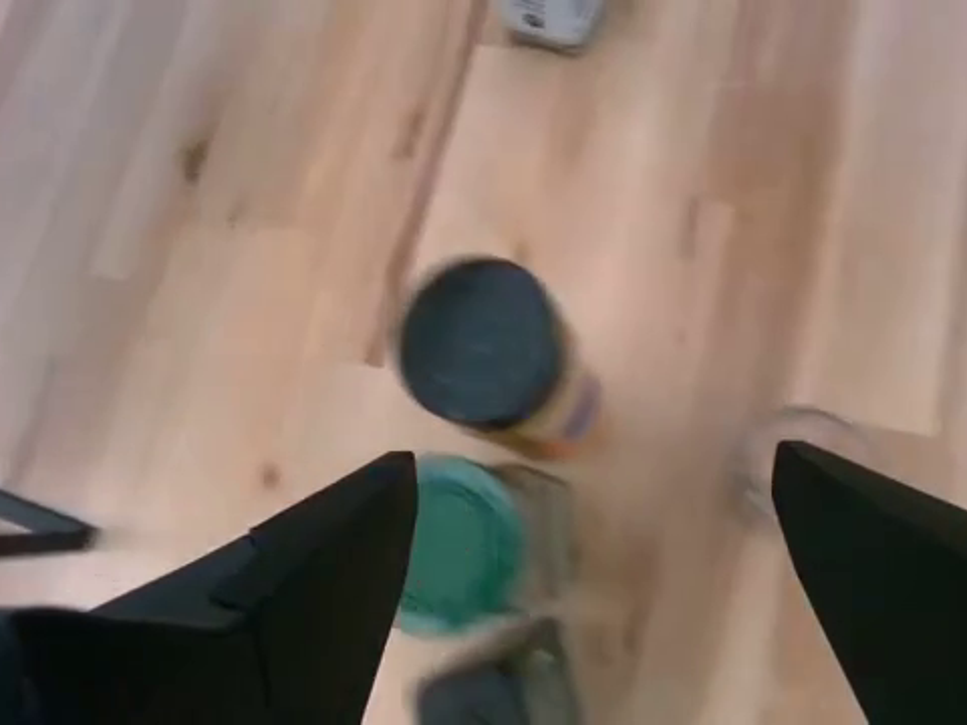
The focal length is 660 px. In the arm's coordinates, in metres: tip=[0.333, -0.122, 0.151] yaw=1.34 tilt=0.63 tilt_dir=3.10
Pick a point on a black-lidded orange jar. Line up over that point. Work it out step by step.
Black-lidded orange jar: pixel (486, 353)
Going straight down, the gripper lands at: (619, 521)
Gap right in the image ≈ -0.029 m
Gap up in the image ≈ 0.037 m
Image right, in the arm's axes = (cos(yaw), sin(yaw)) = (cos(1.34), sin(1.34)) = (0.229, 0.973)
Image up, in the arm's axes = (-sin(yaw), cos(yaw)) = (-0.973, 0.229)
Move = gap right × image right + gap up × image up = -0.029 × (0.229, 0.973) + 0.037 × (-0.973, 0.229) = (-0.043, -0.020) m
Target = tip + move = (0.333, -0.122) + (-0.043, -0.020) = (0.290, -0.142) m
Distance to move = √((-0.043)² + (-0.020)²) = 0.047 m
Lined up before the move (within 0.02 m)? 0.047 ≥ 0.02, so no
